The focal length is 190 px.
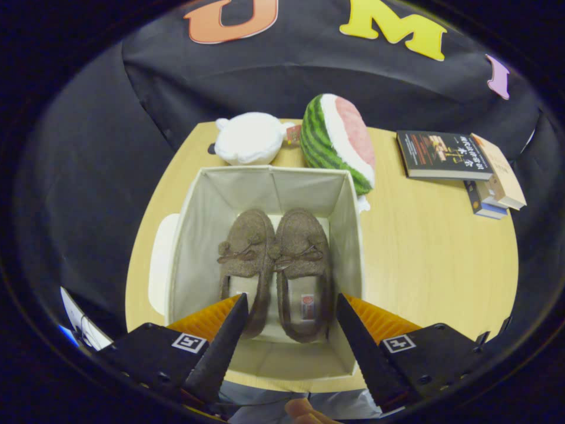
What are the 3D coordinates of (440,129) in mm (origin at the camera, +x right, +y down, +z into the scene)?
(612, -388, 476)

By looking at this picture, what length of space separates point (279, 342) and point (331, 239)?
218 mm

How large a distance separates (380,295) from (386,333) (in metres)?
0.250

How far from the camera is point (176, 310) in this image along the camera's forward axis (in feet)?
0.494

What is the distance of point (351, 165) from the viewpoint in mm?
289

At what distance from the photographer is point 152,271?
0.321 m

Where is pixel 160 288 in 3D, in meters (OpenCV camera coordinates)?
(-0.257, 0.178, 0.300)

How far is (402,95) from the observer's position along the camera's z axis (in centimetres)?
41.2

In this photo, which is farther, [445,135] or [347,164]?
[445,135]

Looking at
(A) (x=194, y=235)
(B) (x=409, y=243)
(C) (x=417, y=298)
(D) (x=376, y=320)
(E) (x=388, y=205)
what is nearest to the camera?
(D) (x=376, y=320)

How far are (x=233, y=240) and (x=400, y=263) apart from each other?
303 millimetres

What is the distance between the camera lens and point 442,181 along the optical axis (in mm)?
385

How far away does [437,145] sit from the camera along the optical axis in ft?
1.147

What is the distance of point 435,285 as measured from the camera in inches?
10.15

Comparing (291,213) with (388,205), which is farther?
(388,205)

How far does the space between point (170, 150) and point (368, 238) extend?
3.001 feet

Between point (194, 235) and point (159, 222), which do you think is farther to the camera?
point (159, 222)

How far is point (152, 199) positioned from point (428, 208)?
70.6cm

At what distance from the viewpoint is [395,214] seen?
351 millimetres

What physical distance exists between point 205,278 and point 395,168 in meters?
0.496

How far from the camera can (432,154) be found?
0.347 metres

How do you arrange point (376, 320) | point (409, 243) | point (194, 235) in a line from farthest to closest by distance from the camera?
point (409, 243) → point (194, 235) → point (376, 320)

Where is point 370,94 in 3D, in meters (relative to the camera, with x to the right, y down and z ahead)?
(0.273, -0.445, 0.450)
